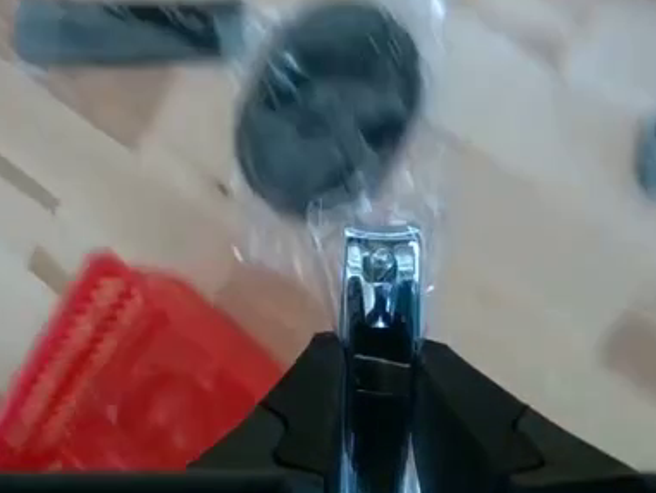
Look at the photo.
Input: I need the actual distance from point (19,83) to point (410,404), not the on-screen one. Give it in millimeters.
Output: Somewhere around 289 millimetres.
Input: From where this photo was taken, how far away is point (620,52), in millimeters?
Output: Close to 220 millimetres.
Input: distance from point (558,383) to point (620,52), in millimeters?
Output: I'd say 136 millimetres.
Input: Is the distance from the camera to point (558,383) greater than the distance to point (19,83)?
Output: nope
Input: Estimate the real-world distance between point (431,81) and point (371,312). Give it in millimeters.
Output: About 166 millimetres.
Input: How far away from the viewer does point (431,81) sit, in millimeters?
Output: Close to 239 millimetres.
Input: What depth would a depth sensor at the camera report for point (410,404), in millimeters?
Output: About 92 millimetres from the camera.
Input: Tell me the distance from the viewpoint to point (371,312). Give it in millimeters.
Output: Maybe 99 millimetres.
